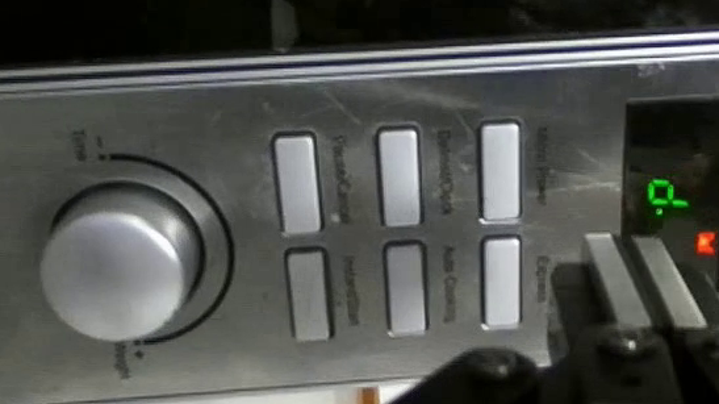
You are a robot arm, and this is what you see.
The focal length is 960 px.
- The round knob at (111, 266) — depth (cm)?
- 20.7 centimeters
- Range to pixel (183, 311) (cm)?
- 22.3 centimeters
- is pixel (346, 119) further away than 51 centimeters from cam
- Nope
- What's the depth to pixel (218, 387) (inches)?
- 9.1 inches
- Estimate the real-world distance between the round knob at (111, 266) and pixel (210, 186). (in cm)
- 2.6 centimeters
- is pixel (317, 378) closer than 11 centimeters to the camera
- Nope
